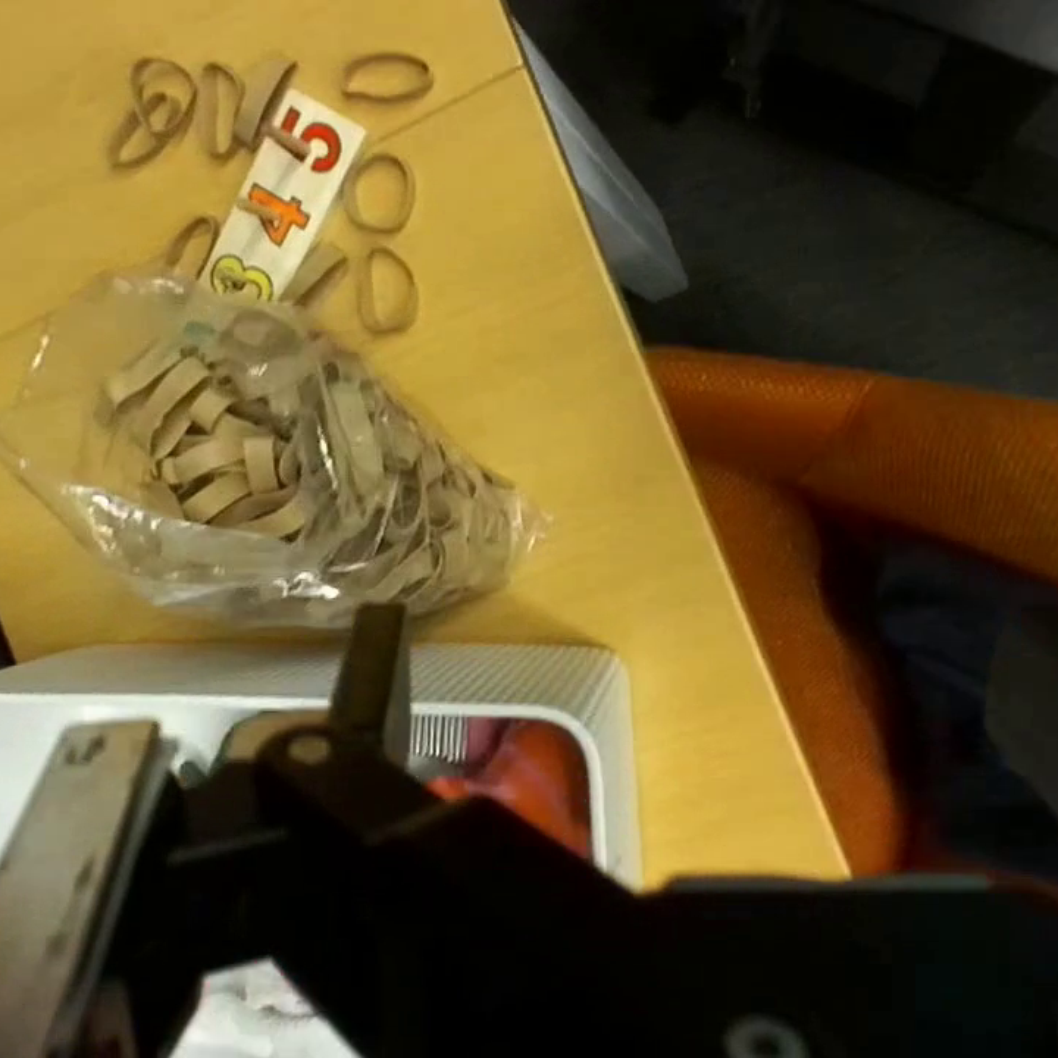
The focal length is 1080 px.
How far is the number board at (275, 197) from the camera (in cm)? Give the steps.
Actual size ≈ 5.5 cm
Edges: (244, 183), (326, 221)
Size in the image = √((326 - 244)² + (221 - 183)²) = 90 px
Depth = focal length · actual size / size in the image = 1080 · 5.5 / 90 = 66.0 cm
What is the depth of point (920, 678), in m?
0.708
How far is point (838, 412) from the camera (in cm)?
66.4
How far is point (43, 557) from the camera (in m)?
0.704
